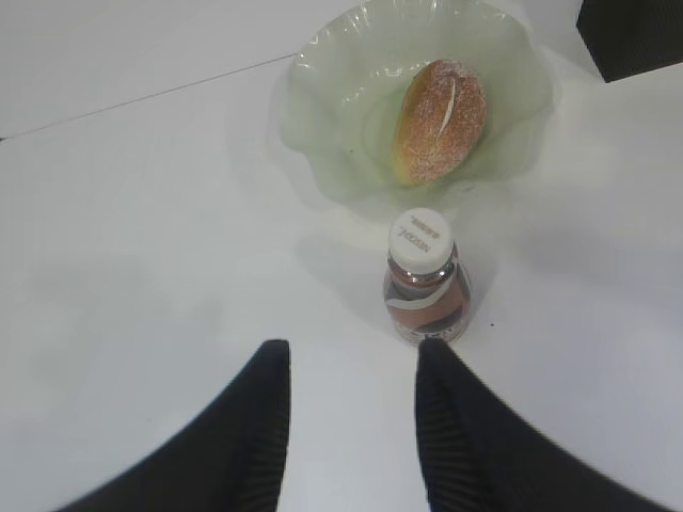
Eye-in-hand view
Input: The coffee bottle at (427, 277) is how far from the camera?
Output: 27.3 cm
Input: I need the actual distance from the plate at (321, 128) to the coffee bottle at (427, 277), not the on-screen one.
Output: 23.3 cm
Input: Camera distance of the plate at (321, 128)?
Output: 46.4 cm
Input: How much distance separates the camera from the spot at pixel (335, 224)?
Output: 45.4 cm
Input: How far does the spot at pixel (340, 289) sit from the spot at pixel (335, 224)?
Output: 5.9 cm
